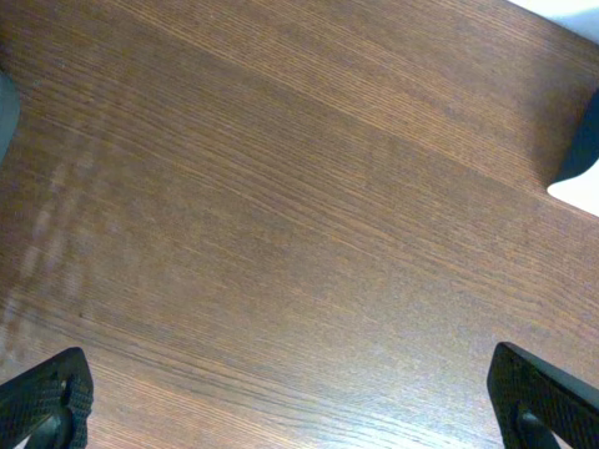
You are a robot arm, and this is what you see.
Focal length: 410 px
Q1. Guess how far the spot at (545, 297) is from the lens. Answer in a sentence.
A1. The camera is separated from the spot at (545, 297) by 37.4 cm.

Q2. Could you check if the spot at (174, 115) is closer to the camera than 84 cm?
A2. yes

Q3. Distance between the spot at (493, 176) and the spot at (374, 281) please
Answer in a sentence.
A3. A string stretched from the spot at (493, 176) to the spot at (374, 281) would measure 14.3 cm.

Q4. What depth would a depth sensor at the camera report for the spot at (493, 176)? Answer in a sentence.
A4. The distance between the lens and the spot at (493, 176) is 36.5 cm.

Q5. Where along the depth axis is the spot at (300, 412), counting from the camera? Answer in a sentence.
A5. Looking through the camera, the spot at (300, 412) is about 35.8 cm away.

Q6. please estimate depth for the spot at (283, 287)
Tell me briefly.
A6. The scene depth at the spot at (283, 287) is 35.3 cm.

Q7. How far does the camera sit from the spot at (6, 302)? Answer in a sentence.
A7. The spot at (6, 302) appears at a camera distance of 33.3 cm.

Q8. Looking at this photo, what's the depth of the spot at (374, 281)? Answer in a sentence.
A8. Looking through the camera, the spot at (374, 281) is about 36.0 cm away.

